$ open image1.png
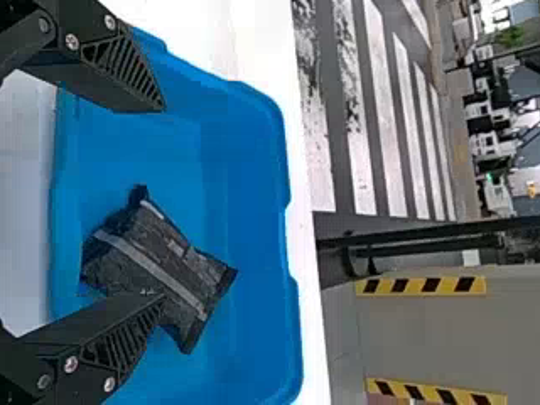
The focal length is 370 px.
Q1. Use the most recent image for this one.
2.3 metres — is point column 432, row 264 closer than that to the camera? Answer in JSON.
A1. {"value": false}

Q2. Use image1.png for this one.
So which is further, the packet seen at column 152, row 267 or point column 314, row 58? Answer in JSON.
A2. {"value": "point column 314, row 58"}

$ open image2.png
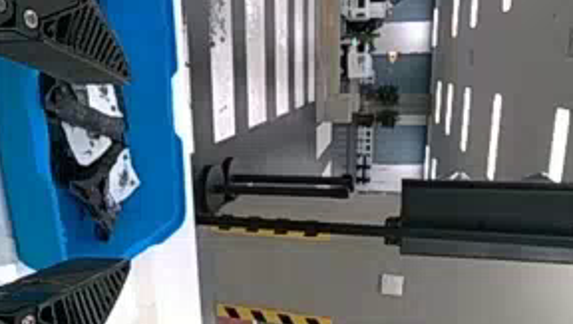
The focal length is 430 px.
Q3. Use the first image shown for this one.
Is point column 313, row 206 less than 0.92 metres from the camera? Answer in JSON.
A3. {"value": false}

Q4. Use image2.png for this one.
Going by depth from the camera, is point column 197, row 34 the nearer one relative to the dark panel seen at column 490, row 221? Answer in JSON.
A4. {"value": false}

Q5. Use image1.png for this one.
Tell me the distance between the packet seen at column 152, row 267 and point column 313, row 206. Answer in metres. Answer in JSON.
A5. {"value_m": 1.87}

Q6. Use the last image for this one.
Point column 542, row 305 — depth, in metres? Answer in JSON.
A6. {"value_m": 2.44}

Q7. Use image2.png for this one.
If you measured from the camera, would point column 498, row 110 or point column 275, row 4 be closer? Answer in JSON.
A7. {"value": "point column 275, row 4"}

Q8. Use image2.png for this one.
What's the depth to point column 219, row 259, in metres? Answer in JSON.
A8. {"value_m": 2.83}

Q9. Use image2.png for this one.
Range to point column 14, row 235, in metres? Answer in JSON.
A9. {"value_m": 0.39}

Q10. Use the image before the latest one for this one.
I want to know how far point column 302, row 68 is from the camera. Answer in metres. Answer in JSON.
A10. {"value_m": 2.27}

